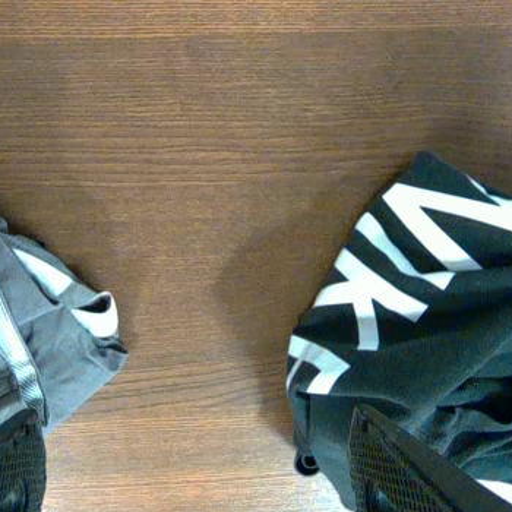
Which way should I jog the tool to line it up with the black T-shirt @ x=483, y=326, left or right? Right.
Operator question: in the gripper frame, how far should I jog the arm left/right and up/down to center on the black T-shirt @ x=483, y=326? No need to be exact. 0.18 m to the right, then 0.09 m down.
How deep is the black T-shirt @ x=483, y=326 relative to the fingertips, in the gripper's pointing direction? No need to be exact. 0.18 m.
